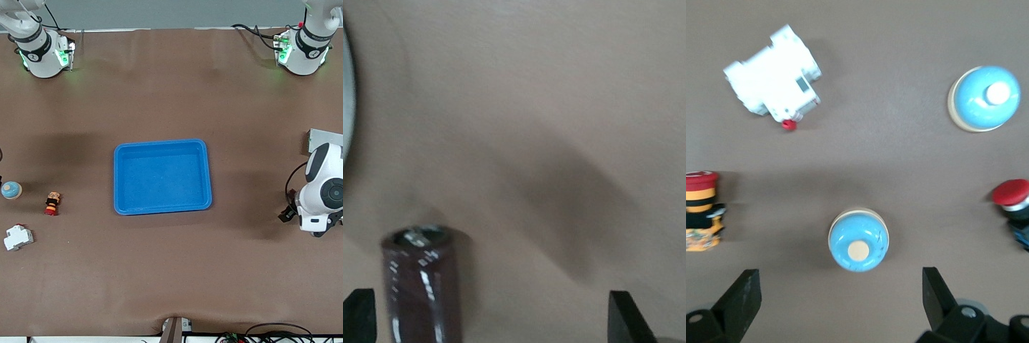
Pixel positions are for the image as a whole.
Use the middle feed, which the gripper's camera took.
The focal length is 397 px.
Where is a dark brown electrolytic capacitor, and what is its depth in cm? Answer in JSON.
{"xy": [425, 306], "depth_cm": 15.5}
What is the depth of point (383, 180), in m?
0.17
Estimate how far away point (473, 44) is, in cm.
15.4
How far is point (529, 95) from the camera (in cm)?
15.4
